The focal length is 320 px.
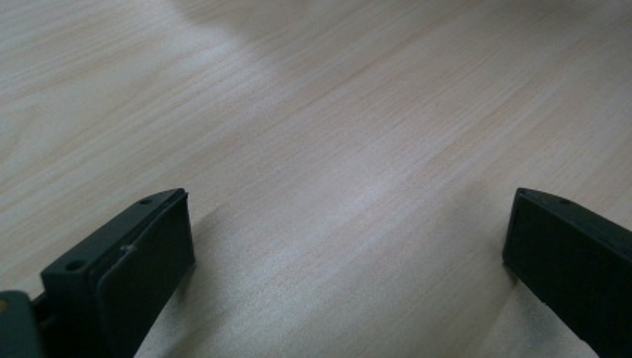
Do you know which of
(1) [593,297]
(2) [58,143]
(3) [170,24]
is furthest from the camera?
(3) [170,24]

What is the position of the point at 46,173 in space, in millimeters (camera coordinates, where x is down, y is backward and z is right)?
(-2, -112, -94)

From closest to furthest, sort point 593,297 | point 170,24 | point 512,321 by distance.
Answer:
point 593,297, point 512,321, point 170,24

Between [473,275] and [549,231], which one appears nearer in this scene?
[549,231]

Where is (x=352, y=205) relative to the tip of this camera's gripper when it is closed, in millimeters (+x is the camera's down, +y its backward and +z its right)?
(1, 4, 3)

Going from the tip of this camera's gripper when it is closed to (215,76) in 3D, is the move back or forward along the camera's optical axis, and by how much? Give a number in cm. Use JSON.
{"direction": "forward", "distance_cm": 1.9}

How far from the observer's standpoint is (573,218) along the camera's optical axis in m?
0.070

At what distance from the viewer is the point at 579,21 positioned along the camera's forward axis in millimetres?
149

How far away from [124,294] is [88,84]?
107mm

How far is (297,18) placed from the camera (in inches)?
5.84

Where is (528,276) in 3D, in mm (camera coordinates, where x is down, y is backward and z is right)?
(24, -81, 53)

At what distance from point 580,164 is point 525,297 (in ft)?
0.185

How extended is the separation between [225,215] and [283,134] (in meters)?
0.036

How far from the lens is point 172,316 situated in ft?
0.307

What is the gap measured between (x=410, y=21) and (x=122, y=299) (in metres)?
0.152

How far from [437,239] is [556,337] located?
0.137 ft

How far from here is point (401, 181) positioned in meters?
0.114

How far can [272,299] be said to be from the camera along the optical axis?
9.6cm

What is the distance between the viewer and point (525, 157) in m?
0.118

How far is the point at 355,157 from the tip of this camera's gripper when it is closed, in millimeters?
17

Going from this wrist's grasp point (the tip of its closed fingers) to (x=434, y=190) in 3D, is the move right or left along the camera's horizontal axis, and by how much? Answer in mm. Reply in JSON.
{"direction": "right", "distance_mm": 32}

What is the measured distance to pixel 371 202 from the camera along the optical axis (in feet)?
0.361

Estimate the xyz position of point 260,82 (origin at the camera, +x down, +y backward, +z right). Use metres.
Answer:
(-0.039, -0.132, -0.023)

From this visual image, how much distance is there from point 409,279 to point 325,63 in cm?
9.1

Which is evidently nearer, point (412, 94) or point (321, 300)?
point (321, 300)

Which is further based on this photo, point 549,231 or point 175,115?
point 175,115

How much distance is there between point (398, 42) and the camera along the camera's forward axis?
143mm
